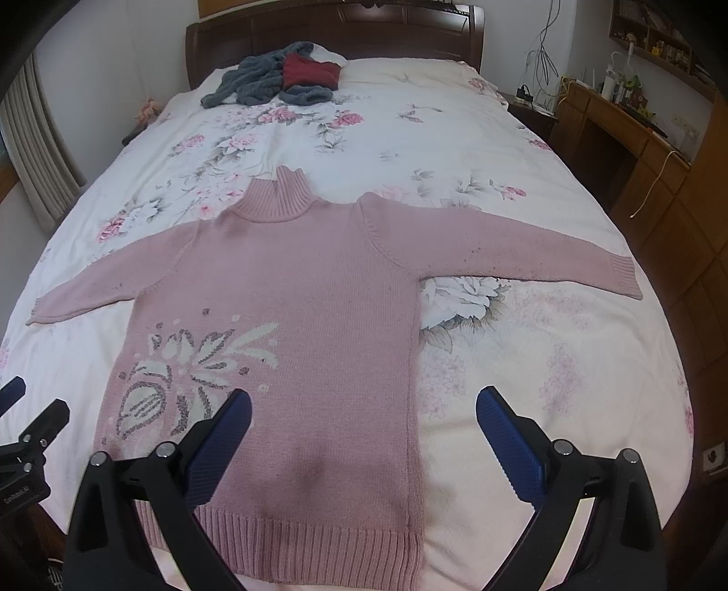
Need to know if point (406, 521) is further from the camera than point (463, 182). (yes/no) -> no
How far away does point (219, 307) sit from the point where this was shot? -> 347 mm
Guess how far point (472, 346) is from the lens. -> 296 mm
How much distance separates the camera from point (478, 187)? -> 462 mm
